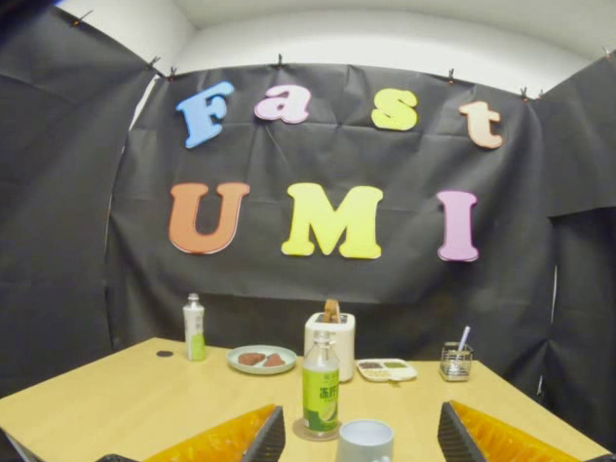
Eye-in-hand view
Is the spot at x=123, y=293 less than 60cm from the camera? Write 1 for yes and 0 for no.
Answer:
0
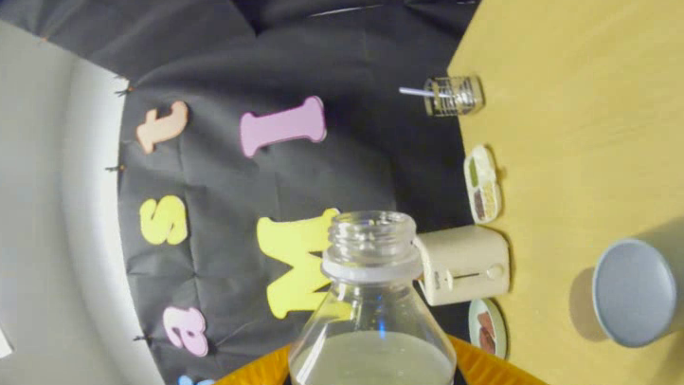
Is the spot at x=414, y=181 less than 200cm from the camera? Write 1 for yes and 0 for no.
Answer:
1
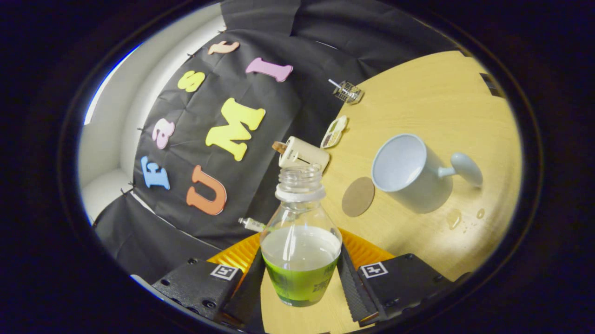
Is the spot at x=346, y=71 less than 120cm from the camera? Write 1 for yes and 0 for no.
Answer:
1
